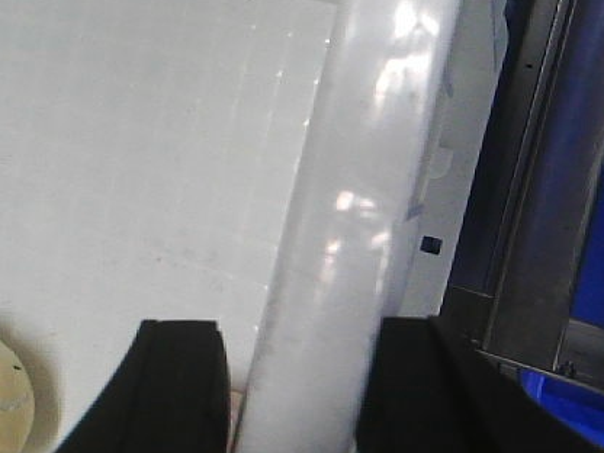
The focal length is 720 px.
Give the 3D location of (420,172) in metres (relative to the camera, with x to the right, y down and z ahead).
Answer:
(0.016, -0.007, 0.096)

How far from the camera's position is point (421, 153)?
96mm

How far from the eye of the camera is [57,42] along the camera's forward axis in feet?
1.146

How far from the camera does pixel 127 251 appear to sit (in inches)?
13.48

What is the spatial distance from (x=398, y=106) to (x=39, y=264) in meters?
0.296

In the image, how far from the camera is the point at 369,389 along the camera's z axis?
10.0 centimetres

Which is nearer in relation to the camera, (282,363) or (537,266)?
(282,363)

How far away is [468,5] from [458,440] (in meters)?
0.057

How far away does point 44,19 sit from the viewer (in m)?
0.351

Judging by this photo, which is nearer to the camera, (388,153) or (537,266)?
(388,153)

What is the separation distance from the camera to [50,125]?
0.351 meters

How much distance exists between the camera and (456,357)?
9.8 cm

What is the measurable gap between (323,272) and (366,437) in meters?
0.024

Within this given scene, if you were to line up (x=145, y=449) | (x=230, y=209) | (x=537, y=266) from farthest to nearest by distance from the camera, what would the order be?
(x=537, y=266)
(x=230, y=209)
(x=145, y=449)

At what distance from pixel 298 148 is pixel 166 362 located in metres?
0.229

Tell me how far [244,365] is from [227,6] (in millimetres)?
170

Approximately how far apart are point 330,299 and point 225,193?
9.36 inches

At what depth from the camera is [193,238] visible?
0.334m

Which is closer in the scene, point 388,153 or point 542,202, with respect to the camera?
point 388,153

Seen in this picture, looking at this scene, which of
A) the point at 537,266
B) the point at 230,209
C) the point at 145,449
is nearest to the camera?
the point at 145,449

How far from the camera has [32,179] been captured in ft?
1.160

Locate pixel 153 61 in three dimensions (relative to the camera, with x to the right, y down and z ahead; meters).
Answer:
(-0.072, -0.079, 0.337)

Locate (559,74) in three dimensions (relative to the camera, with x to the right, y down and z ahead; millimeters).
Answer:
(139, -82, 385)
